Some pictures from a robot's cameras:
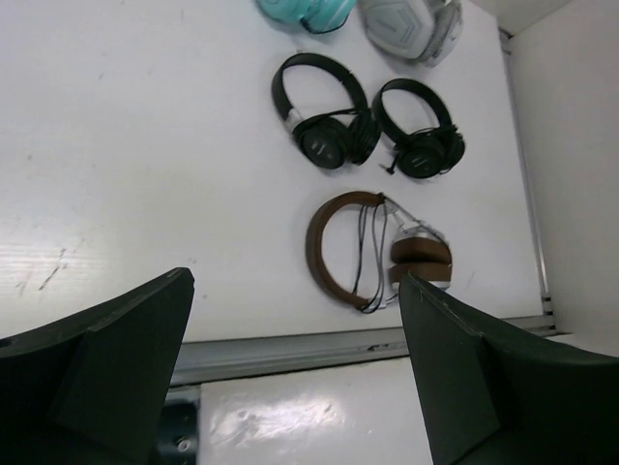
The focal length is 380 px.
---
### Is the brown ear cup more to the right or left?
right

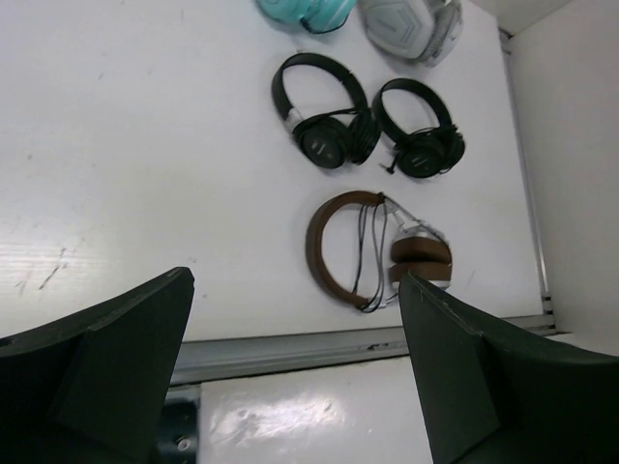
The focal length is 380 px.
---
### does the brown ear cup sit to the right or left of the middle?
right

